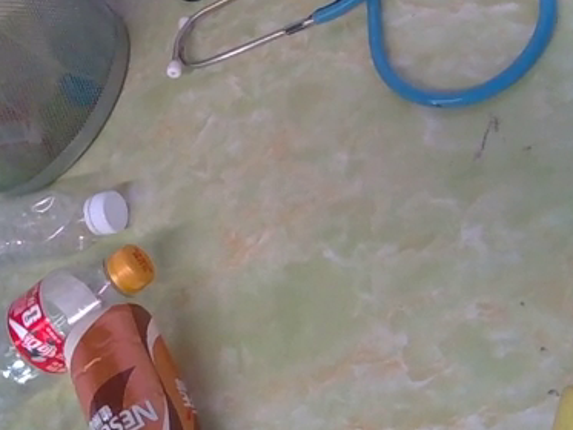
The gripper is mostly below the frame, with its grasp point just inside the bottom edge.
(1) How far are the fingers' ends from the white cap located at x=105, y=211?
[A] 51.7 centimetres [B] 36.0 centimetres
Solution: [B]
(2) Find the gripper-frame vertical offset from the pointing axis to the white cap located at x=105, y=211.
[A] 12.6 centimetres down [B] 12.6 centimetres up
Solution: [A]
